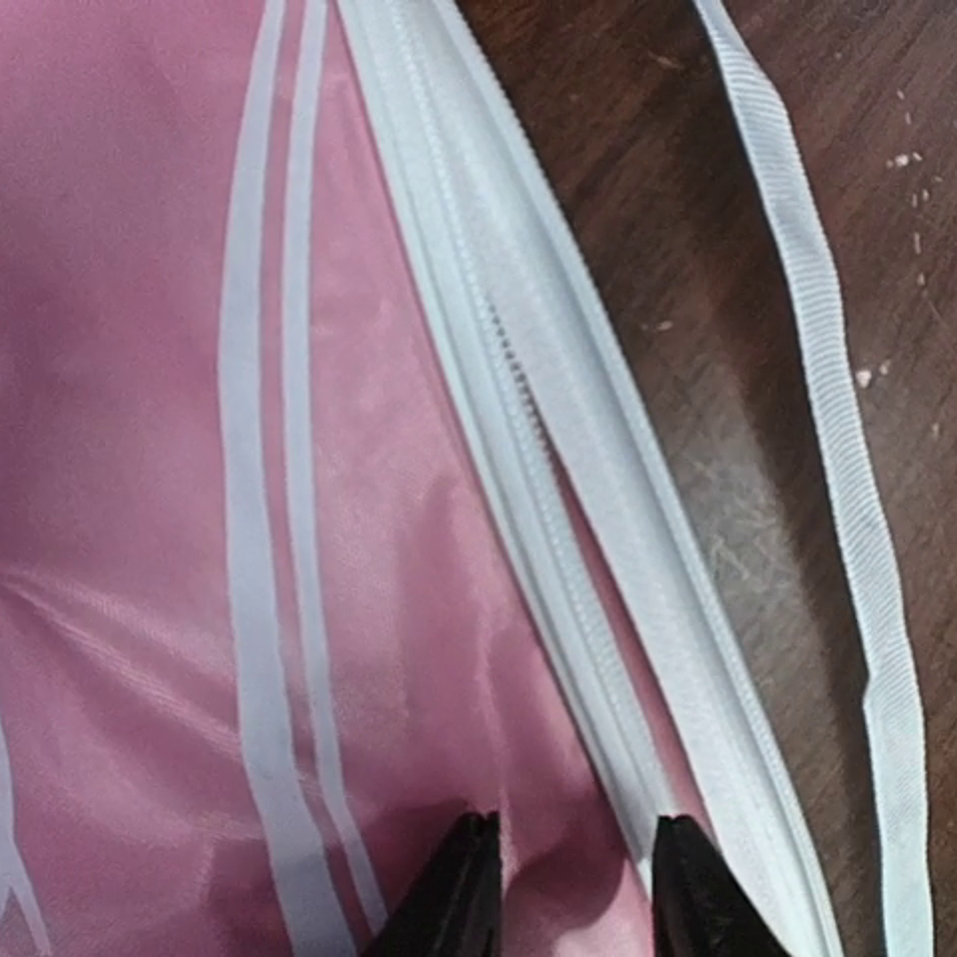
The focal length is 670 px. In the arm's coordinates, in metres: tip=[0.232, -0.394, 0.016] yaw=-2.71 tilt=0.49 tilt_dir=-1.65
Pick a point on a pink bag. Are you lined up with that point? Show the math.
Pink bag: at (280, 597)
Going straight down, the gripper lands at: (565, 828)
Offset right in the picture ≈ -0.042 m
Offset up in the picture ≈ 0.039 m
Picture right, in the arm's axes = (cos(yaw), sin(yaw)) = (cos(-2.71), sin(-2.71)) = (-0.908, -0.418)
Picture up, in the arm's axes = (-sin(yaw), cos(yaw)) = (0.418, -0.908)
Move = offset right × picture right + offset up × picture up = -0.042 × (-0.908, -0.418) + 0.039 × (0.418, -0.908) = (0.054, -0.018) m
Goal = tip + move = (0.232, -0.394) + (0.054, -0.018) = (0.286, -0.412) m
Length of the move = √(0.054² + (-0.018)²) = 0.057 m
Lined up (within 0.02 m)? 0.057 ≥ 0.02, so no
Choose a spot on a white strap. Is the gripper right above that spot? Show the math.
White strap: at (892, 706)
Going straight down, the gripper lands at: (565, 828)
Offset right in the picture ≈ 0.066 m
Offset up in the picture ≈ 0.012 m
Picture right, in the arm's axes = (cos(yaw), sin(yaw)) = (cos(-2.71), sin(-2.71)) = (-0.908, -0.418)
Picture up, in the arm's axes = (-sin(yaw), cos(yaw)) = (0.418, -0.908)
Move = offset right × picture right + offset up × picture up = 0.066 × (-0.908, -0.418) + 0.012 × (0.418, -0.908) = (-0.055, -0.038) m
Goal = tip + move = (0.232, -0.394) + (-0.055, -0.038) = (0.177, -0.432) m
Length of the move = √((-0.055)² + (-0.038)²) = 0.067 m
Lined up (within 0.02 m)? 0.067 ≥ 0.02, so no
